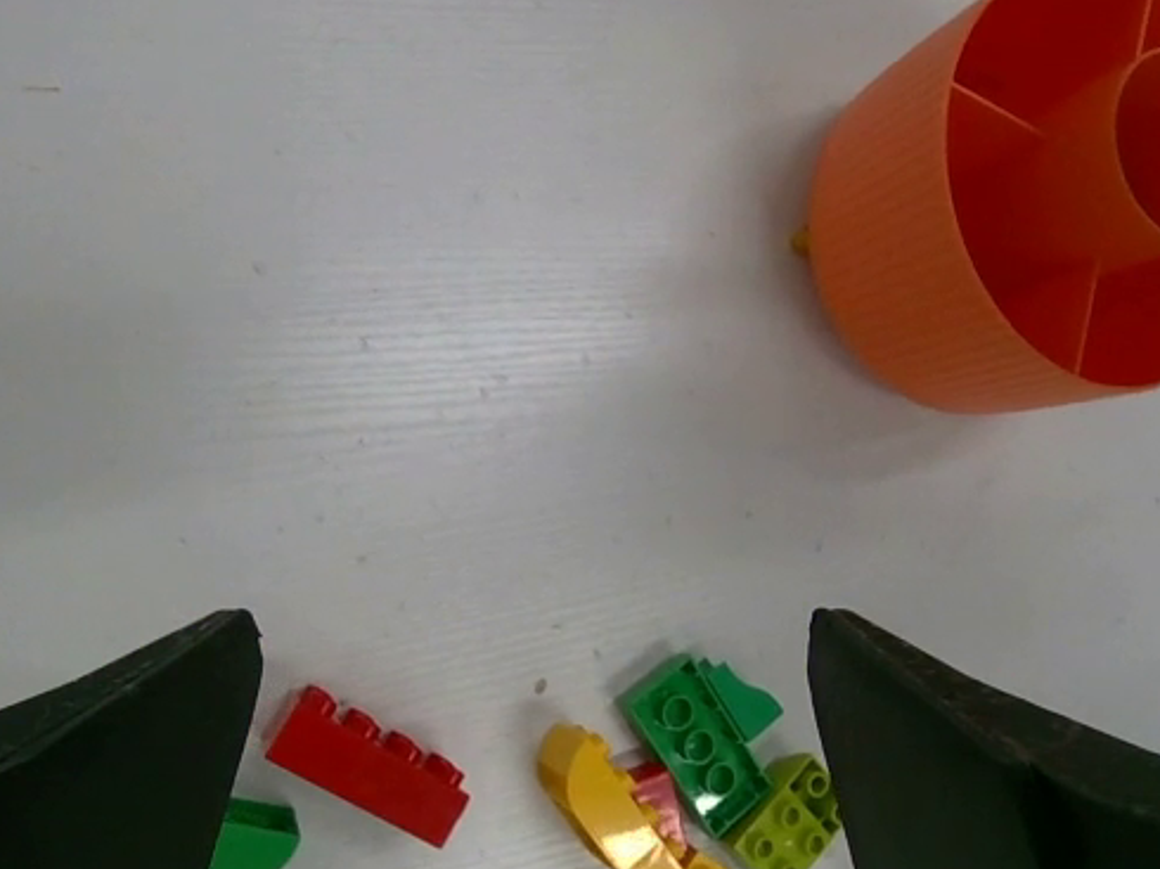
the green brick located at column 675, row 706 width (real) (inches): 1.2
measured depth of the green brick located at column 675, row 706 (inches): 13.6
